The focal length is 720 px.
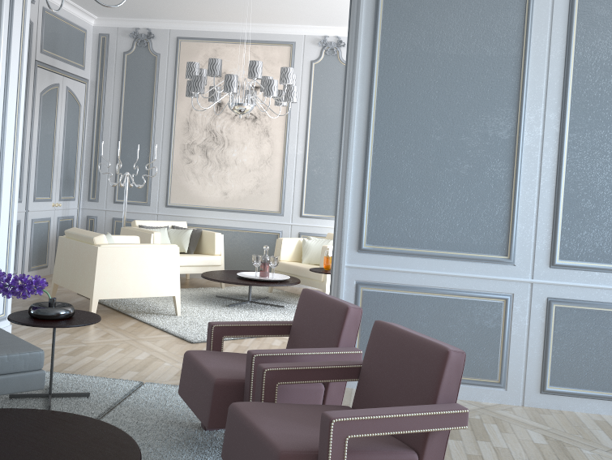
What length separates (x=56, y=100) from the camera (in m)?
7.03

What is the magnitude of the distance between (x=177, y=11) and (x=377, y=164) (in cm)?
412

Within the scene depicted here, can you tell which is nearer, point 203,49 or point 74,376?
point 74,376

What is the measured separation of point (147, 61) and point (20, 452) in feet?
20.2

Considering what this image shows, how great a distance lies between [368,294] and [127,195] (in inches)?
159

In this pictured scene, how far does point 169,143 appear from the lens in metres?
7.70

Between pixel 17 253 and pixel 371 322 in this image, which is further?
pixel 17 253

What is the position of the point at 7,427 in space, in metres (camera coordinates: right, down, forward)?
(-0.96, 0.63, 2.31)

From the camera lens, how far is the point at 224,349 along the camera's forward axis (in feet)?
15.2

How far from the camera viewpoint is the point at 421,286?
12.8 feet

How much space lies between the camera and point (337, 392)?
9.23ft

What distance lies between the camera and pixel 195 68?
6026 millimetres

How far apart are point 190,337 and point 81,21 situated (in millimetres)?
4228

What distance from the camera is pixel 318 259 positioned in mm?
6958

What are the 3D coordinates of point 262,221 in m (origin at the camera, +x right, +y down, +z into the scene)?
(-0.47, -0.10, 7.65)

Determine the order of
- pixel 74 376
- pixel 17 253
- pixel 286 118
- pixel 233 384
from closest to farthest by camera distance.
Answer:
pixel 233 384 < pixel 74 376 < pixel 17 253 < pixel 286 118

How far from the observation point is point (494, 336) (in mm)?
3861

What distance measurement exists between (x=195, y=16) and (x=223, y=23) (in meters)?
0.32

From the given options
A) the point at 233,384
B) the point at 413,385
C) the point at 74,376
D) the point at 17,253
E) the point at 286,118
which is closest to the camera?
the point at 413,385

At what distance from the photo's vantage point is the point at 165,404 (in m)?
3.38

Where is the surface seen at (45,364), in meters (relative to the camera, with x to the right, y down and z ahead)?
(-1.43, 0.74, 3.95)

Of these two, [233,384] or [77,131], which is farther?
[77,131]

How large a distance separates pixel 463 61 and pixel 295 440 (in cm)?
245
